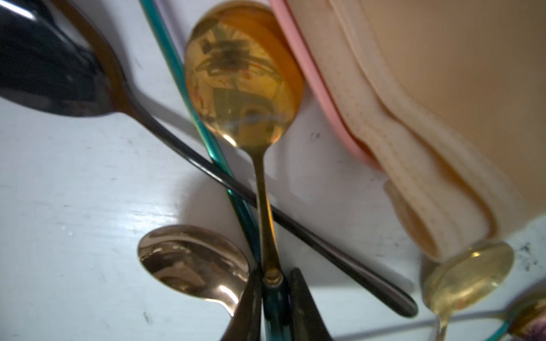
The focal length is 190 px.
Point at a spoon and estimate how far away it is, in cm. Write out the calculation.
Pixel: (186, 255)
Edges: (159, 228), (260, 322)
Apparent span = sqrt((260 - 159)**2 + (322 - 228)**2) = 138 px
True span ~ 5.5 cm
Depth = focal length * true span / apparent span = 190 * 5.5 / 138 = 7.6 cm
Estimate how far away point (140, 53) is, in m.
0.066
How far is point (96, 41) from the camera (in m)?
0.058
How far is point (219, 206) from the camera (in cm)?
8.4
